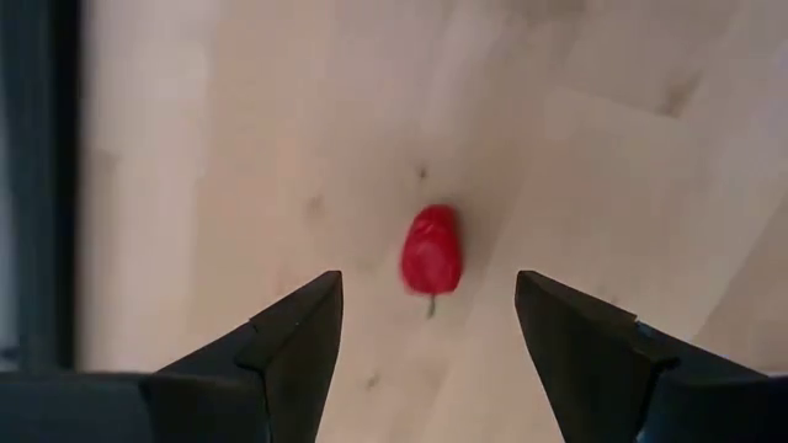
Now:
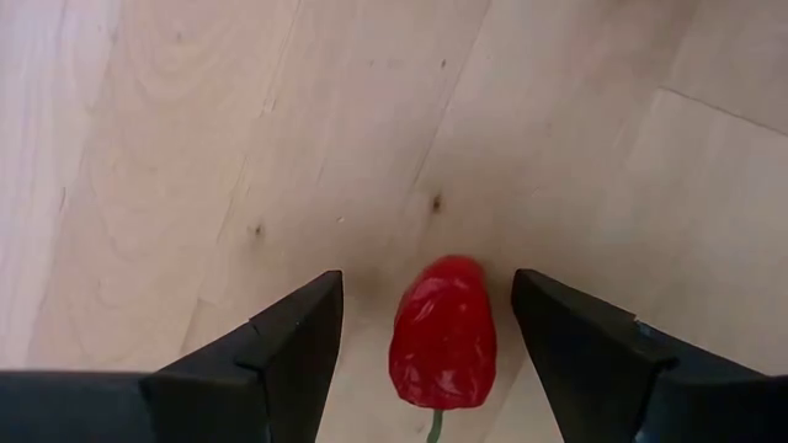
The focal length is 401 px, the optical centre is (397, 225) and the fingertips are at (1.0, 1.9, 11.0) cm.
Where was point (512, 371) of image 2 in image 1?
[485, 261]
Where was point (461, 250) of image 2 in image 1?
[441, 199]
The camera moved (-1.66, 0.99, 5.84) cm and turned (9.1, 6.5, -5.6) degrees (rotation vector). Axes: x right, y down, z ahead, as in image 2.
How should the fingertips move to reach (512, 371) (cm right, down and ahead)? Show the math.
In image 1: (485, 261)
Lens distortion: small
Without the rotation = (485, 261) rotated by (-9.1, -6.5, 5.6) degrees = (433, 332)
Shift in x = 433 - 512 = -79 px
Pixels from centre = 433 - 397 = 36 px
Depth = (focal length · move right - pixels from centre · move ahead) / shift = (401 · (-1.66) - 36 · 5.84) / (-79) = (-665.66 - 210.24) / (-79) = -875.9 / (-79) = 11.1 cm
Right of the camera = (x - centre x) · depth / focal length = (512 - 397) · 11.1 / 401 = 3.2 cm
Down from the camera = (y - centre y) · depth / focal length = (371 - 225) · 11.1 / 401 = 4.0 cm
From the fingertips = (right, down, depth) - fingertips = (3.2, 4.0, 11.1) - (1.0, 1.9, 11.0) = (2.2, 2.1, 0.1) cm
Between the fingers? no
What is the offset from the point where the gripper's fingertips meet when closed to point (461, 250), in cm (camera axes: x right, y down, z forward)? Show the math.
In image 1: (441, 199)
Lens distortion: small
Without the rotation = (441, 199) rotated by (-9.1, -6.5, 5.6) degrees = (395, 265)
Shift in x = 395 - 461 = -66 px
Pixels from centre = 395 - 397 = -2 px
Depth = (focal length · move right - pixels from centre · move ahead) / shift = (401 · (-1.66) - (-2) · 5.84) / (-66) = (-665.66 - (-11.68)) / (-66) = -653.98 / (-66) = 9.9 cm
Right of the camera = (x - centre x) · depth / focal length = (461 - 397) · 9.9 / 401 = 1.6 cm
Down from the camera = (y - centre y) · depth / focal length = (250 - 225) · 9.9 / 401 = 0.6 cm
From the fingertips = (right, down, depth) - fingertips = (1.6, 0.6, 9.9) - (1.0, 1.9, 11.0) = (0.6, -1.3, -1.1) cm
Between the fingers? maybe
